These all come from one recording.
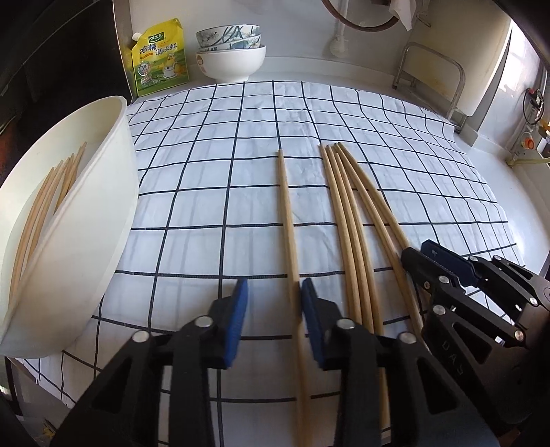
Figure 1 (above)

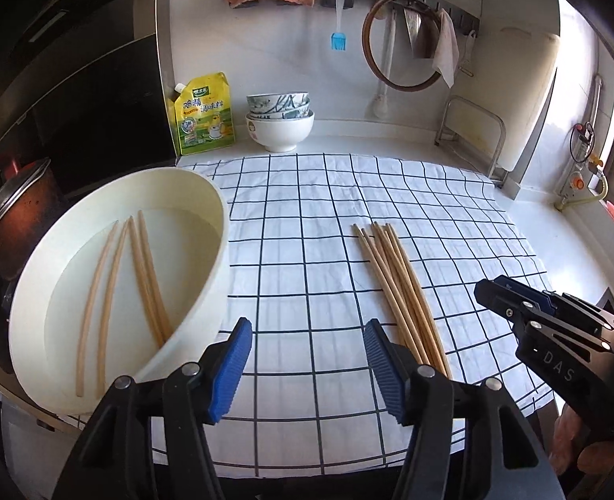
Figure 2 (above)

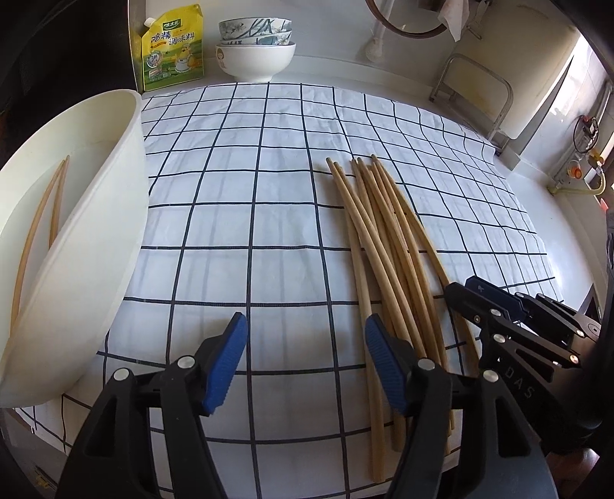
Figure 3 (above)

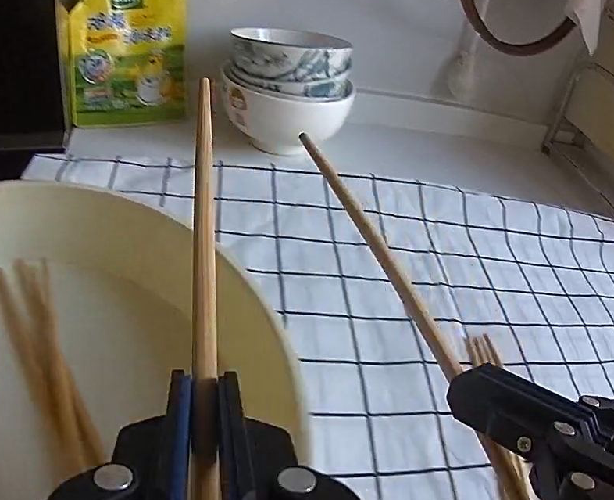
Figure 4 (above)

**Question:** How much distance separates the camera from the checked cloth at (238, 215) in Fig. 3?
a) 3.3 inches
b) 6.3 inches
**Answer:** b

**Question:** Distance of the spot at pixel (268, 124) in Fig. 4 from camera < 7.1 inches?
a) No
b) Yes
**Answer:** a

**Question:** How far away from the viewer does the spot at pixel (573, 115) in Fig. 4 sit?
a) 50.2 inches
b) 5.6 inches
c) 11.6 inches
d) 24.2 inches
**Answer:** d

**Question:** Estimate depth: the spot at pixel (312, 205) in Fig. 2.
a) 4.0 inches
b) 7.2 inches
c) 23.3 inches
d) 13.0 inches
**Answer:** d

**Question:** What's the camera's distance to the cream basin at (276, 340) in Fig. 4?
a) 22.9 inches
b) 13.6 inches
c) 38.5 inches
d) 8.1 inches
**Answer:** d

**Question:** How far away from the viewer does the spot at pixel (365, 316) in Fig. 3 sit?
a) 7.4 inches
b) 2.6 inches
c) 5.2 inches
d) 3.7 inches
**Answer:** c

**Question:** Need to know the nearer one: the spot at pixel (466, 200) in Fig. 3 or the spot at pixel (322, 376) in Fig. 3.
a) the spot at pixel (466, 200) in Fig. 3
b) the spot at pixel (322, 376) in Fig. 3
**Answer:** b

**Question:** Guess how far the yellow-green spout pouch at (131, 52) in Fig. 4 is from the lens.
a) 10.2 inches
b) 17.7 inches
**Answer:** b

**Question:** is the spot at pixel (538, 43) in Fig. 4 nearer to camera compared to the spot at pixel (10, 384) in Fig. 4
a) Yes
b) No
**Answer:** b

